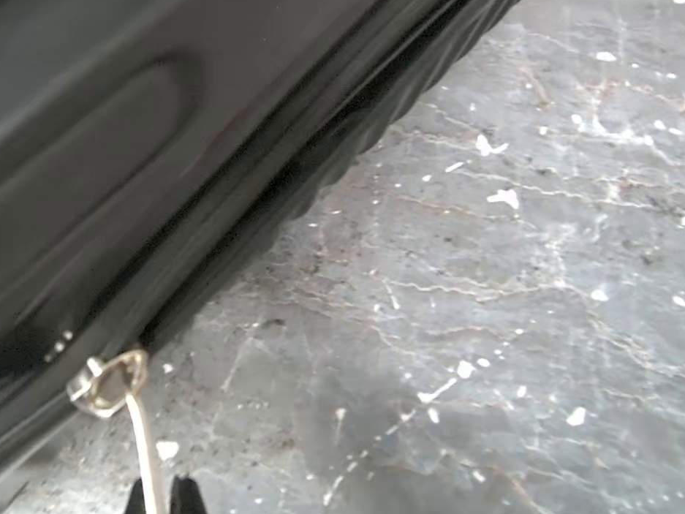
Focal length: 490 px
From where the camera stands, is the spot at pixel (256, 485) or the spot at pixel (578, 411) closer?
The spot at pixel (256, 485)
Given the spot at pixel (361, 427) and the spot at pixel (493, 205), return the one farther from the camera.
The spot at pixel (493, 205)
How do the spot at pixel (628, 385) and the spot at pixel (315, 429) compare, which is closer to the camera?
The spot at pixel (315, 429)
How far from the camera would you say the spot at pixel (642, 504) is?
0.206 meters
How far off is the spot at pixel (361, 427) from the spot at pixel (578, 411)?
0.075 meters
